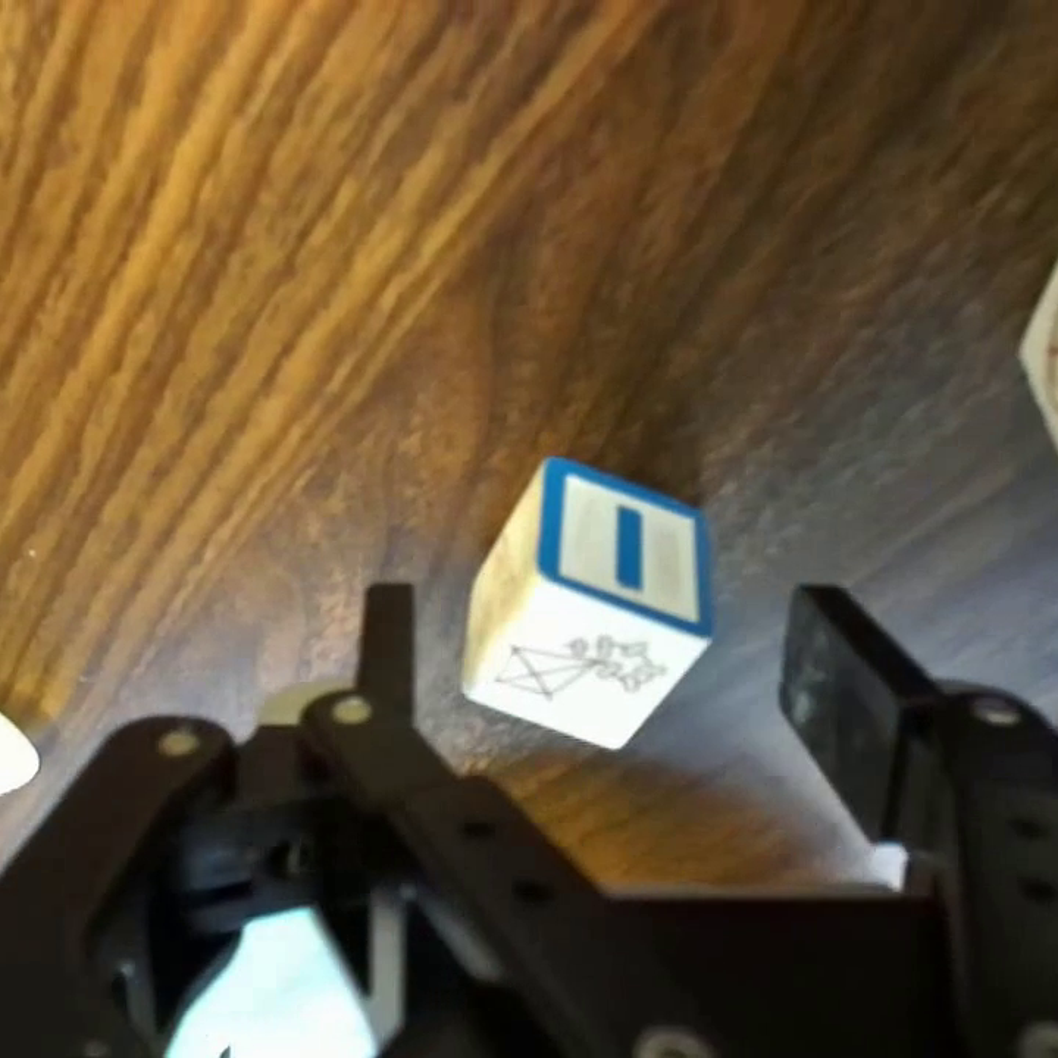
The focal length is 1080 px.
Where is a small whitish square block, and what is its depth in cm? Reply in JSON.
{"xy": [592, 600], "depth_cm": 15.1}
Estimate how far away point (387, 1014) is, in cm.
10.5
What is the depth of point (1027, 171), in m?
0.135
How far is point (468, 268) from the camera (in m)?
0.158
